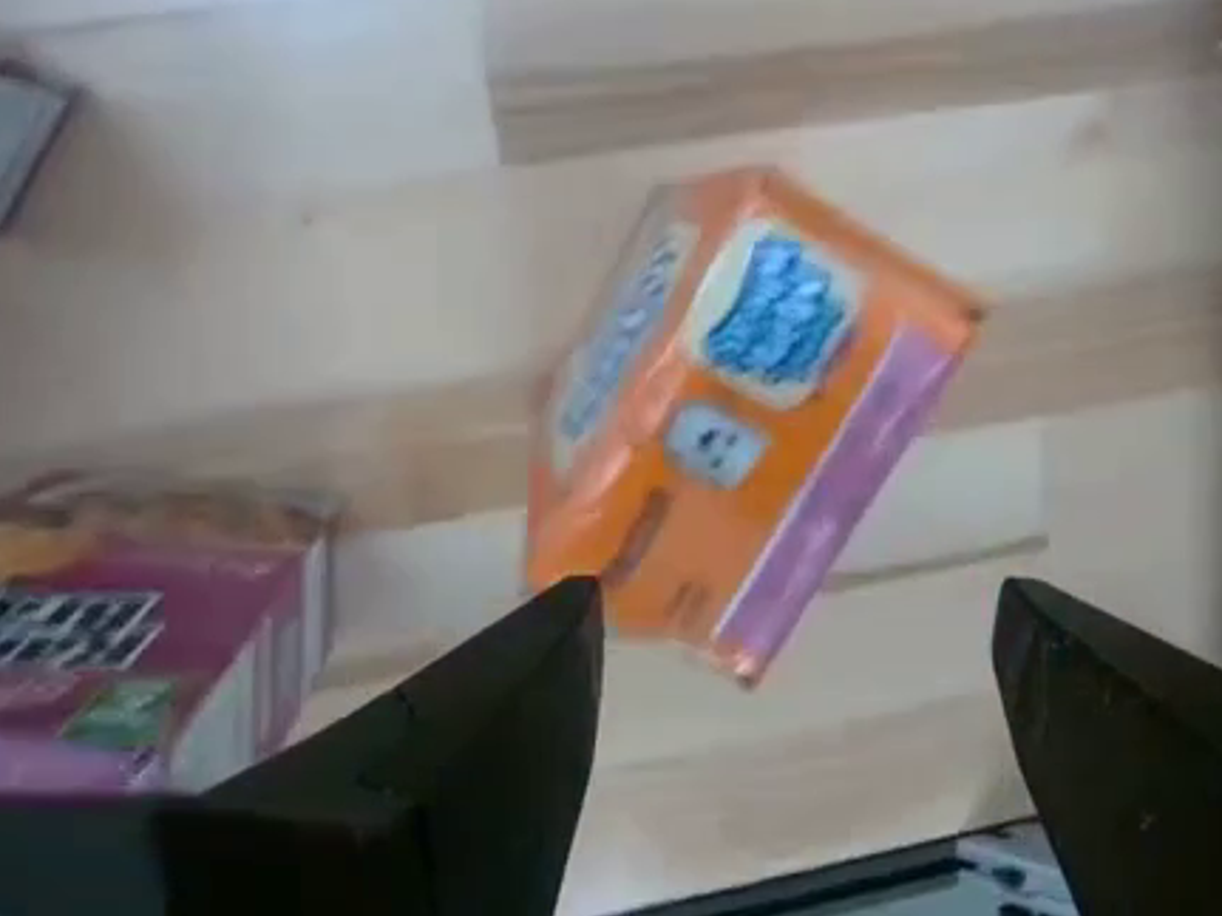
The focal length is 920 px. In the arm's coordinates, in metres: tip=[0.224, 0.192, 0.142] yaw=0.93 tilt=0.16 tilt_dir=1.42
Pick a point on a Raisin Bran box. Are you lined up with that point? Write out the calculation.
Raisin Bran box: pixel (80, 650)
Spot straight below the gripper: (759, 535)
Error right in the picture ≈ -0.115 m
Error up in the picture ≈ -0.030 m
Picture right, in the arm's axes = (cos(yaw), sin(yaw)) = (cos(0.93), sin(0.93)) = (0.598, 0.802)
Picture up, in the arm's axes = (-sin(yaw), cos(yaw)) = (-0.802, 0.598)
Move = error right * picture right + error up * picture up = -0.115 * (0.598, 0.802) + (-0.030) * (-0.802, 0.598) = (-0.045, -0.110) m
Target = tip + move = (0.224, 0.192) + (-0.045, -0.110) = (0.179, 0.082) m
Distance to move = sqrt((-0.045)^2 + (-0.110)^2) = 0.119 m
Lined up (within 0.02 m)? 0.119 >= 0.02, so no
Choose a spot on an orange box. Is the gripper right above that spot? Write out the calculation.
Orange box: pixel (738, 401)
Spot straight below the gripper: (759, 535)
Error right in the picture ≈ -0.004 m
Error up in the picture ≈ 0.020 m
Picture right, in the arm's axes = (cos(yaw), sin(yaw)) = (cos(0.93), sin(0.93)) = (0.598, 0.802)
Picture up, in the arm's axes = (-sin(yaw), cos(yaw)) = (-0.802, 0.598)
Move = error right * picture right + error up * picture up = -0.004 * (0.598, 0.802) + 0.020 * (-0.802, 0.598) = (-0.018, 0.009) m
Target = tip + move = (0.224, 0.192) + (-0.018, 0.009) = (0.206, 0.201) m
Distance to move = sqrt((-0.018)^2 + 0.009^2) = 0.02012 m
Lined up (within 0.02 m)? 0.02012 >= 0.02, so no
